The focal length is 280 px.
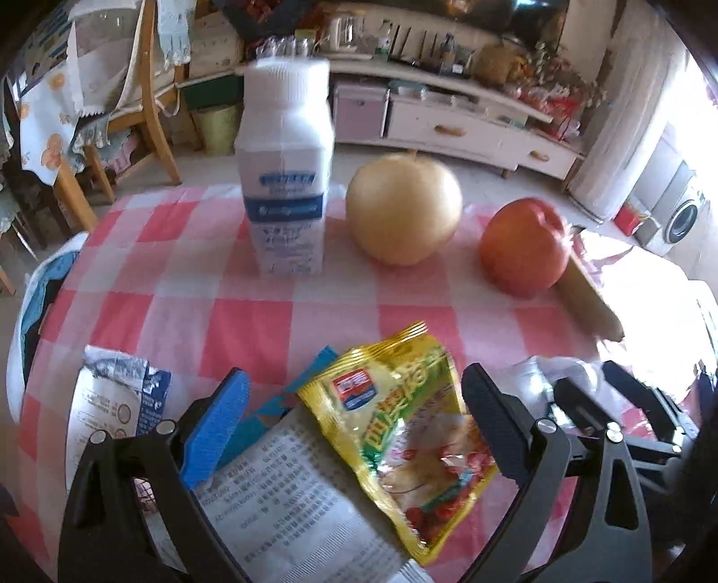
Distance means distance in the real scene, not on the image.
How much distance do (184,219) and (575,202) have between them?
1863 mm

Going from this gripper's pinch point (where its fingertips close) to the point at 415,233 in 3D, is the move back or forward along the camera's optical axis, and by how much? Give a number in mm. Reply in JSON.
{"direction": "forward", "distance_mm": 32}

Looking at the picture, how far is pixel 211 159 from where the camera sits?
108.3 centimetres

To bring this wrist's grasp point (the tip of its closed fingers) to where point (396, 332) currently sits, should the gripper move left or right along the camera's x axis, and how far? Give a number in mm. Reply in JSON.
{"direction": "right", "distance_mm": 26}

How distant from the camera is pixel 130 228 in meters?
0.204

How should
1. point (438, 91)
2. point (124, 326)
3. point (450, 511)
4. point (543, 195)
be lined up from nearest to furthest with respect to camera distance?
point (450, 511) → point (124, 326) → point (438, 91) → point (543, 195)

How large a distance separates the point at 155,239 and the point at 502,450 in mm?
281

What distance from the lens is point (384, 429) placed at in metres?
0.111

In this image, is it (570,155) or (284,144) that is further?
(570,155)

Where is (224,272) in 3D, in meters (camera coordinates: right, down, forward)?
(-0.095, -0.015, 0.185)

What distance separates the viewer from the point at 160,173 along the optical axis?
1.015m

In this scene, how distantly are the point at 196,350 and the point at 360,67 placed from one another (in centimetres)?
113.6

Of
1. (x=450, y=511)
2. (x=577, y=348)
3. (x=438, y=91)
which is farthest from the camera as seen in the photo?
(x=438, y=91)

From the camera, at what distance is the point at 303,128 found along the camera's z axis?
0.106 m

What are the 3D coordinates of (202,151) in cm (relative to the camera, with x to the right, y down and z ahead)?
(-79.3, -73.7, 113.2)

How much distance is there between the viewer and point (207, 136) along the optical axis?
1018 mm

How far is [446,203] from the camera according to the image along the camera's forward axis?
158 mm

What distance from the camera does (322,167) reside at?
124mm

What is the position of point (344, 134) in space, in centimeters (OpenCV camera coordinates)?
(-4.5, -66.1, 101.4)

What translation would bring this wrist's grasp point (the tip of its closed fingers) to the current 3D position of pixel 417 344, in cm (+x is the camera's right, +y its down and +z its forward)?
(3.3, -0.8, 1.0)

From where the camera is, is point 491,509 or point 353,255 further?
point 353,255

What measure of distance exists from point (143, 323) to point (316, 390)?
0.143m

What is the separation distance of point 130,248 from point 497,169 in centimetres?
158.1

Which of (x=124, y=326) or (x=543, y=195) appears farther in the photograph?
(x=543, y=195)

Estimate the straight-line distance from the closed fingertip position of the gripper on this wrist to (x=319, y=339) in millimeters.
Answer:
40

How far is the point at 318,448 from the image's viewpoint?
0.098 metres

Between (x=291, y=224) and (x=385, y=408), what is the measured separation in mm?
107
